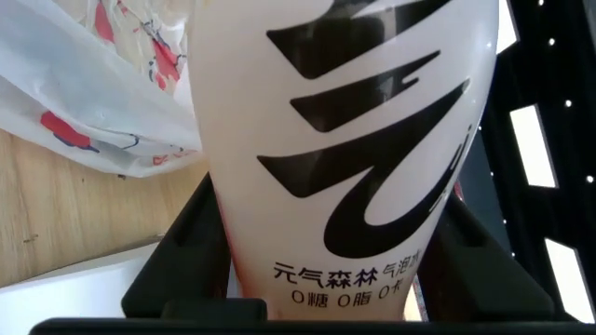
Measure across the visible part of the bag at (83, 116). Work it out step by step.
True size ≈ 5.5 cm
Opposite edges: (66, 157), (112, 50)
Size in pixels = √((112 - 66)² + (157 - 50)²) = 116 px
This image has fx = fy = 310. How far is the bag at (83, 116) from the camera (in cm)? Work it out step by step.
Distance = focal length · true size / size in pixels = 310 · 5.5 / 116 = 14.7 cm
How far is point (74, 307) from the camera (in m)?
0.10
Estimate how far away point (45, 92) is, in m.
0.13
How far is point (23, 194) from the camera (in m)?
0.13
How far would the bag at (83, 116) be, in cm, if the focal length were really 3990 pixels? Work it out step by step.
Distance = focal length · true size / size in pixels = 3990 · 5.5 / 116 = 189.2 cm
